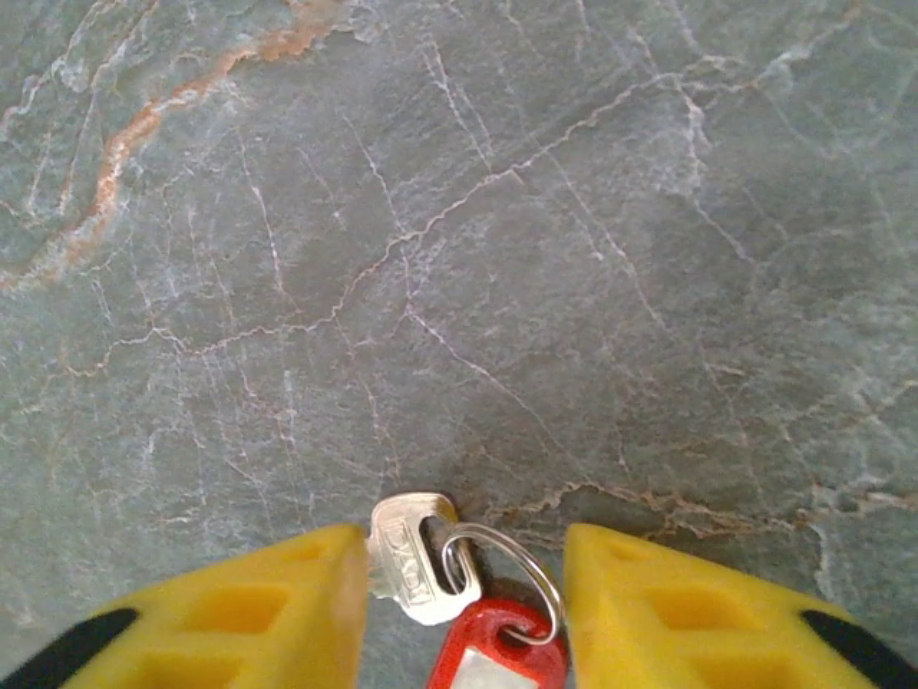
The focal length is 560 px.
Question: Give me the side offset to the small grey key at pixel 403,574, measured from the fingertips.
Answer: 12 millimetres to the left

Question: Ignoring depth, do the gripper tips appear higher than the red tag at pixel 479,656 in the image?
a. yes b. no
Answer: a

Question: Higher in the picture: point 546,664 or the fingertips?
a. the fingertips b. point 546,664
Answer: a

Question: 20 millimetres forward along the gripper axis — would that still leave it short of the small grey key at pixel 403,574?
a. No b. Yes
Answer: a

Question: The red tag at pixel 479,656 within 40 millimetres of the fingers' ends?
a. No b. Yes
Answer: b

